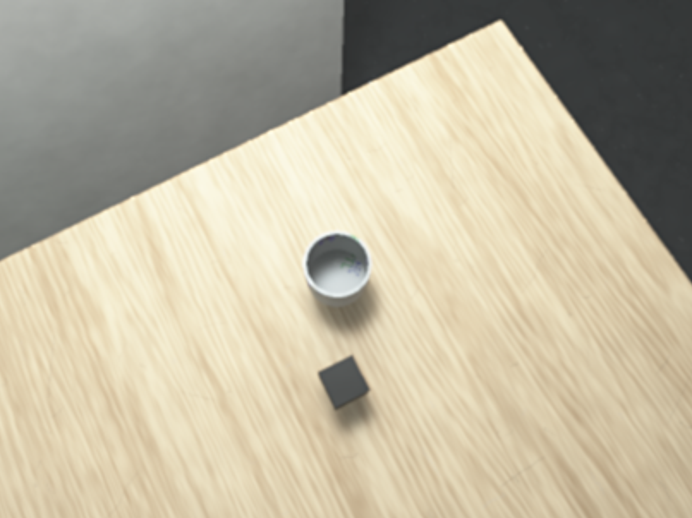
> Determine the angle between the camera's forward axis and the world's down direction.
17°
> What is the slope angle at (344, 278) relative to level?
0°
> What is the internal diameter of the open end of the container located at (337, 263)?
1.8 in
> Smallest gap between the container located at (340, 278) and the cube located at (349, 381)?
1.6 in
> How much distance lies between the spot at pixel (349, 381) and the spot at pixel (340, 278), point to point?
3.4 in
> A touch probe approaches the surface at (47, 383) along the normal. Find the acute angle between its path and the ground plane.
90°
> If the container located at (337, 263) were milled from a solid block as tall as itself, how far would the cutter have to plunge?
1.4 in
